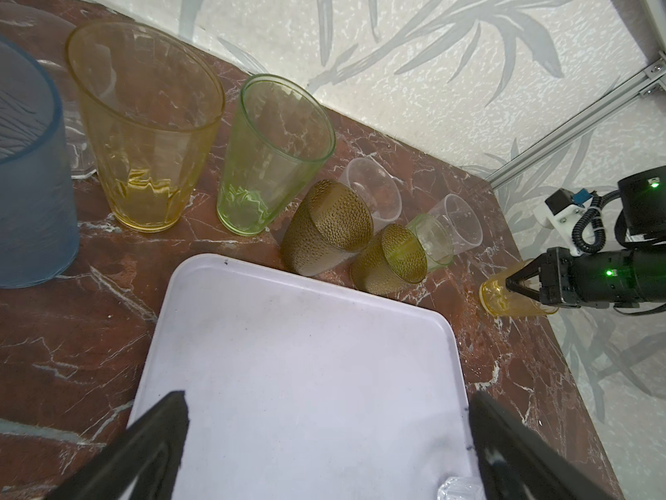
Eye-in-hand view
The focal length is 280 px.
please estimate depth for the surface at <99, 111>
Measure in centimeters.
14.8 centimeters
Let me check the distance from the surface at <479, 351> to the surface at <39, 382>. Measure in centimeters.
52.4 centimeters
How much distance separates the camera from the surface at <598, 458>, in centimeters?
52.6 centimeters
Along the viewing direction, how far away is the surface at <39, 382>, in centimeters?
18.8 centimeters
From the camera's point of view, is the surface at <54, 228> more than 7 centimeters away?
yes
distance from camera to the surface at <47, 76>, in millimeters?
134 millimeters
